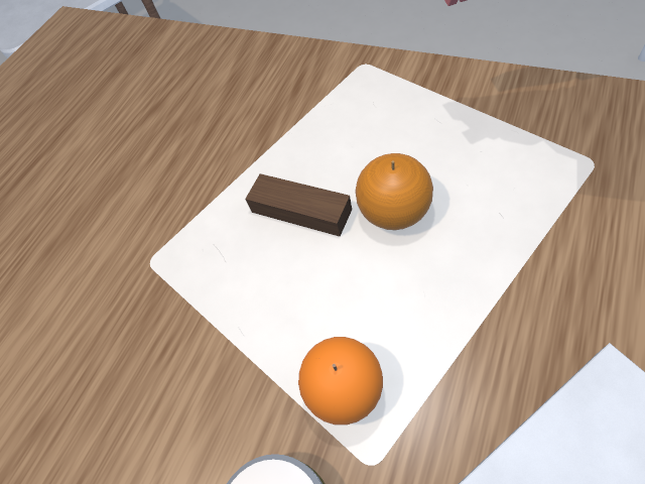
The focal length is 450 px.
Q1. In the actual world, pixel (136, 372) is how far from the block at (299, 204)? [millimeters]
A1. 227 mm

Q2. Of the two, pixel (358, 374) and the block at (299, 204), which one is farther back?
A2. the block at (299, 204)

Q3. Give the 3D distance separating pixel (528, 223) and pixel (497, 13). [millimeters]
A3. 1533 mm

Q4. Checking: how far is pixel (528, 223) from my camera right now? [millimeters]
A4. 445 mm

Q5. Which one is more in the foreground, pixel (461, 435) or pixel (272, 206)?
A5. pixel (461, 435)

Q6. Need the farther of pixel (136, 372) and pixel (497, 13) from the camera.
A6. pixel (497, 13)

